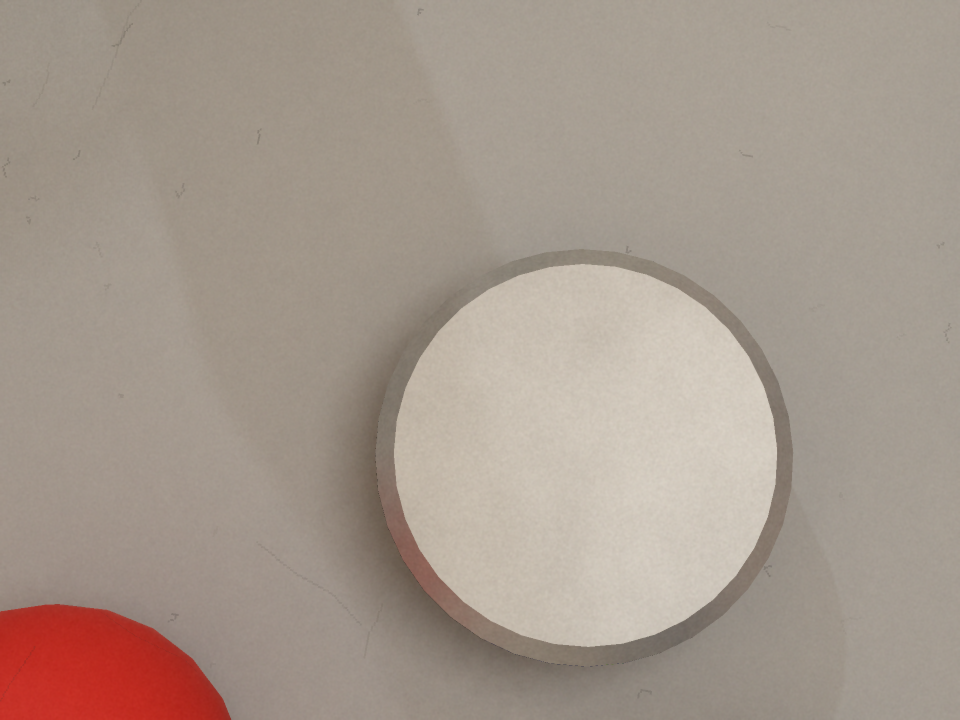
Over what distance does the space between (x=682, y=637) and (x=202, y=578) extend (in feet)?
0.35

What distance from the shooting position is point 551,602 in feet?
1.00

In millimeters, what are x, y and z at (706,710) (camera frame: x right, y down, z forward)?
(49, 76, 335)

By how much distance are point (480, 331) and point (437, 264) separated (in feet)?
0.14

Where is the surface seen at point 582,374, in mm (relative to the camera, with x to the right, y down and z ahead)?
(21, 3, 311)

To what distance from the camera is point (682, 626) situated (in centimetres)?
30.4

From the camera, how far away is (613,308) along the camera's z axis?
12.31 inches

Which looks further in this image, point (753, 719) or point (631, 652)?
point (753, 719)

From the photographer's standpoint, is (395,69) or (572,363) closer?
(572,363)

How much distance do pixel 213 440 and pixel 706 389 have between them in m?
0.11

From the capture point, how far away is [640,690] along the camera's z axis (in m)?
0.34

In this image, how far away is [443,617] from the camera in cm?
33.8

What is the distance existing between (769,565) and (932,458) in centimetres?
4.4

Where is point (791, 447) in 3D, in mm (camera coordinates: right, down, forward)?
(63, 18, 312)

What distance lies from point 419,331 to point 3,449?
0.334 feet

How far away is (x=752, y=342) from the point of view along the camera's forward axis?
31.5 cm

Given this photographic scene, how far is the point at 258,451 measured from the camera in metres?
0.34

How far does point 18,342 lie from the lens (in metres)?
0.35

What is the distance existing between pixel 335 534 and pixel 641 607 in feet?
0.24

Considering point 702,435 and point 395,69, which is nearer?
point 702,435

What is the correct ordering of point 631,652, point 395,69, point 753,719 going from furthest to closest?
1. point 395,69
2. point 753,719
3. point 631,652

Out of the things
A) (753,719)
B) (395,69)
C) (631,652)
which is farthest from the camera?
(395,69)

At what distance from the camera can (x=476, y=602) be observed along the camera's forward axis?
0.30 metres
